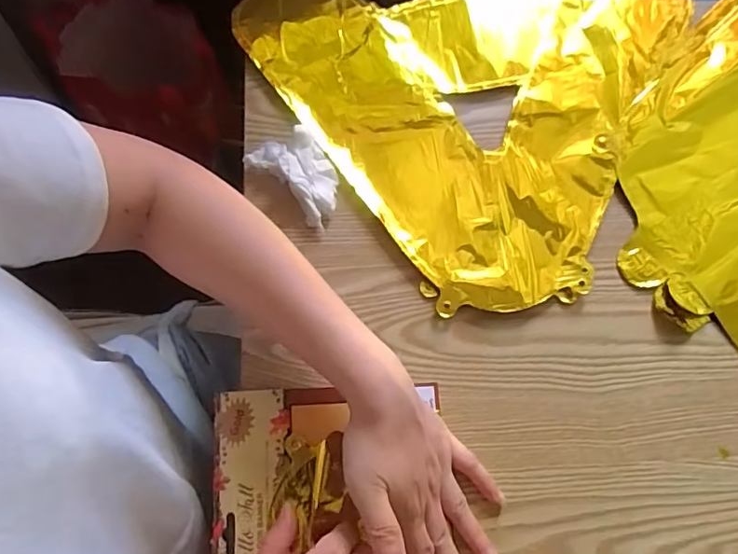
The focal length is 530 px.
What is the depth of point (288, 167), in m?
0.41
